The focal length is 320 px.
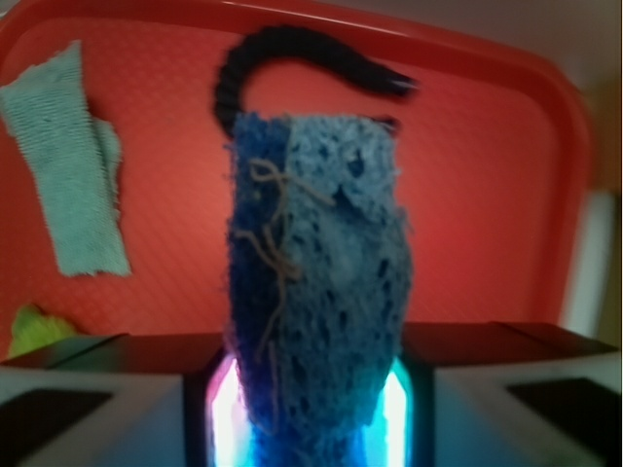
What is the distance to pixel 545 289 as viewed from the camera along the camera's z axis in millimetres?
203

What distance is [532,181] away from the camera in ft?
0.680

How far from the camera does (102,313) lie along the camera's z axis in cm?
20.0

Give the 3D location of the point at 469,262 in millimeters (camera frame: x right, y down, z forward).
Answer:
(114, 16, 208)

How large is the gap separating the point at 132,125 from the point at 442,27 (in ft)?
0.673

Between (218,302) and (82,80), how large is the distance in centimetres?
16.6

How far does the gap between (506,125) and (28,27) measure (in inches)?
12.91

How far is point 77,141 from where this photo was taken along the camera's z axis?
190mm

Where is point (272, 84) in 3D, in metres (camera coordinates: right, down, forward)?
(-0.015, -0.096, 0.198)

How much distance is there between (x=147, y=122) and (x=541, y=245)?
27.1cm

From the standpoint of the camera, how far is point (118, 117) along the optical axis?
195 mm

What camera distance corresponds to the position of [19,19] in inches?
7.27

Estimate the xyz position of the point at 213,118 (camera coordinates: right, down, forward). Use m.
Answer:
(-0.051, -0.075, 0.197)

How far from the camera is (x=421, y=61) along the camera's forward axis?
19.9 centimetres

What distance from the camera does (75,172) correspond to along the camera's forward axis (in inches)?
7.52

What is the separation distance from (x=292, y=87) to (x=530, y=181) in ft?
0.557

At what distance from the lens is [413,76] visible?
0.660 ft

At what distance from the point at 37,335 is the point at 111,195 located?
0.094 meters
